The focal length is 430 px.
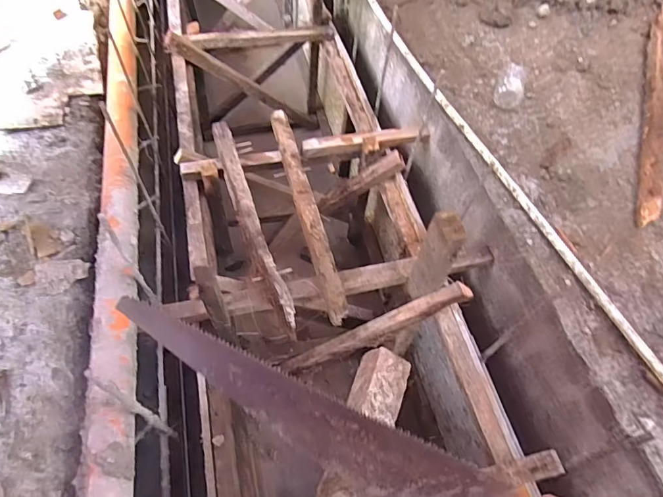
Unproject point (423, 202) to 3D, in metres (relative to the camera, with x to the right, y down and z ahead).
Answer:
(0.297, -0.150, 1.416)

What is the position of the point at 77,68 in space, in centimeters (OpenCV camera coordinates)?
(-81.3, -57.5, 135.1)

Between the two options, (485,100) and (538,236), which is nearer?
(538,236)

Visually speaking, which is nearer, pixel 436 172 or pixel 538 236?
pixel 538 236

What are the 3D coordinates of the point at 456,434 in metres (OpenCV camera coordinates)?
(0.331, 0.495, 1.167)

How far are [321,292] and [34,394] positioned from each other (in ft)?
2.044

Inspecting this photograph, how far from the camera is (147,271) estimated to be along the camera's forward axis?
1.455m

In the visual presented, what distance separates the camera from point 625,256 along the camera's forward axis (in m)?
1.021

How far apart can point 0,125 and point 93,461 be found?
100.5cm

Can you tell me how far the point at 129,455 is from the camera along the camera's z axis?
765mm

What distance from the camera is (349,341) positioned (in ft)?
3.648

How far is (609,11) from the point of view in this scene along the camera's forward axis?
1.447 metres

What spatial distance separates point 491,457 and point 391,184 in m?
0.746

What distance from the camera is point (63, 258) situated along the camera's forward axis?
39.24 inches

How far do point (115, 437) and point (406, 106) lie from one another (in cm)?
124.2

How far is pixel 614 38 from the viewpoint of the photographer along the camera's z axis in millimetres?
1412

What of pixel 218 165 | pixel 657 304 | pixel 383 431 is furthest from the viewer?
pixel 218 165

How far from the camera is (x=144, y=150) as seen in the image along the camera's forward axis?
1398 millimetres

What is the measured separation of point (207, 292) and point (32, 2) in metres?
1.449

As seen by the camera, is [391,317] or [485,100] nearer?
[391,317]

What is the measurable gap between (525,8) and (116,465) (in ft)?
5.655

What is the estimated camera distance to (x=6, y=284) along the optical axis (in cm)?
96.0

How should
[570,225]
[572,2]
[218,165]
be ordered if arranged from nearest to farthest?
1. [570,225]
2. [218,165]
3. [572,2]
